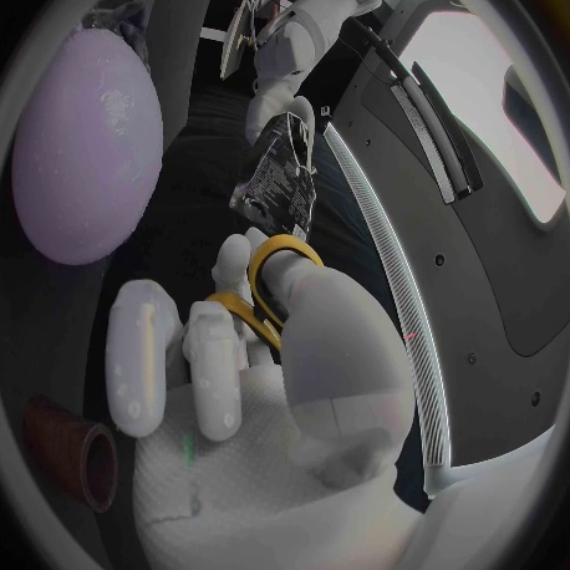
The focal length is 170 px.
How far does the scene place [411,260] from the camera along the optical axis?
117.0 centimetres

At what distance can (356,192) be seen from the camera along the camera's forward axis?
173.1 cm

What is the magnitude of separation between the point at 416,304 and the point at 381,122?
1643 millimetres

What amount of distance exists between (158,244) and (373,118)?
7.798 ft

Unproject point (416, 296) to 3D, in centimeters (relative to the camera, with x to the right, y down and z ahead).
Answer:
(104.3, 7.4, 110.3)

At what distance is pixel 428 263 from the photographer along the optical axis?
1032 mm

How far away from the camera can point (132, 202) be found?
0.319 feet

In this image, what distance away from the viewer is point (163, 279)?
1.788 ft

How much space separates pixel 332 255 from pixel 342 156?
1.58 meters

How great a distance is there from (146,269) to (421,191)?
1.89 m

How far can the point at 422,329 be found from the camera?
1.02m

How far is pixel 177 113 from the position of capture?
38.2 centimetres

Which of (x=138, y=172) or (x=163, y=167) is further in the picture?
(x=163, y=167)

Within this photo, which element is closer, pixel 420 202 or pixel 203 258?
pixel 203 258

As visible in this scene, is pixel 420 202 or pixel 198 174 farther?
pixel 420 202

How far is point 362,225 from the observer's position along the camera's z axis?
5.114ft

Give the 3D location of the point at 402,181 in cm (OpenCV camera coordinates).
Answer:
(110.2, -77.1, 123.7)
